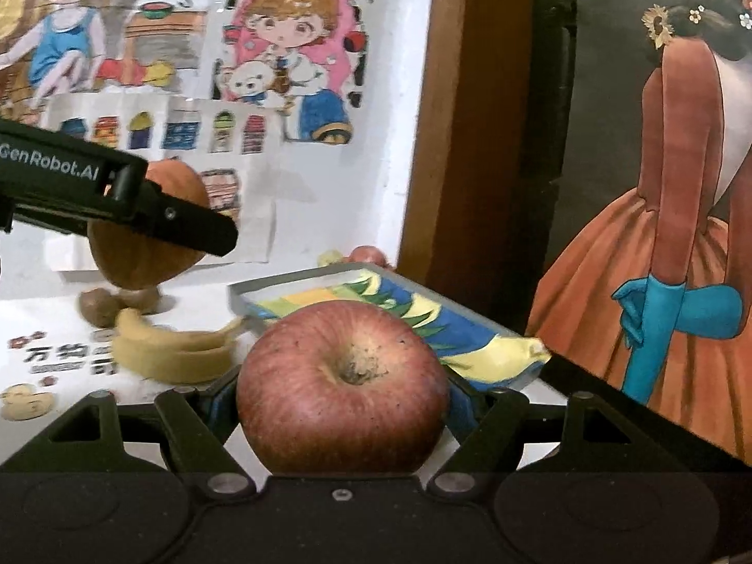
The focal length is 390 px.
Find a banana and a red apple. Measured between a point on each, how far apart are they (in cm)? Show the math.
Banana: pixel (132, 327), depth ≈ 39.8 cm
Red apple: pixel (339, 390), depth ≈ 9.6 cm
Gap across the image ≈ 24.2 cm
Depth gap = 39.8 − 9.6 = 30.2 cm
Straight-line distance = √(gap across the image² + depth gap²) = √(24.2² + 30.2²) = 38.7 cm
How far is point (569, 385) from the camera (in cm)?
65.1
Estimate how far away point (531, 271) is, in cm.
70.7
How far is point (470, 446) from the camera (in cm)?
6.8
